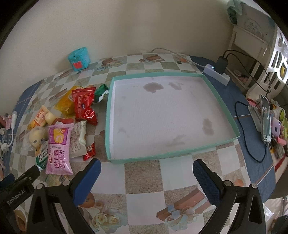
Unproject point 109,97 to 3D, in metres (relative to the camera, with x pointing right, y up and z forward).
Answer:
(-0.086, 0.070, 0.244)

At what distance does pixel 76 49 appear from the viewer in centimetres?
34.6

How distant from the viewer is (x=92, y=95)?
207mm

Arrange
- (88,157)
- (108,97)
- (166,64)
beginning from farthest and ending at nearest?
(166,64) → (108,97) → (88,157)

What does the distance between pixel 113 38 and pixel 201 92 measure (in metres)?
0.42

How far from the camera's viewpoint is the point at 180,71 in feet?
1.17

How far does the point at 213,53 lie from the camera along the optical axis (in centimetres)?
43.2

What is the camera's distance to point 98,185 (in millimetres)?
172

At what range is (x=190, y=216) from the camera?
137 mm

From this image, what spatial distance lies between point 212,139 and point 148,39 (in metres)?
0.47

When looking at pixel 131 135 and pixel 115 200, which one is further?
pixel 131 135

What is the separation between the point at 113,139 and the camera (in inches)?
8.60

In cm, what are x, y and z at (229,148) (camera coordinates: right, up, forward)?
(20.3, -5.1, 20.7)

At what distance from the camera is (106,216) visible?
13.9 cm

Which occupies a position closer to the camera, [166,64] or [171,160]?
[171,160]

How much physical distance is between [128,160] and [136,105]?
13.7cm

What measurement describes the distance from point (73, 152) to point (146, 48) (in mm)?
495
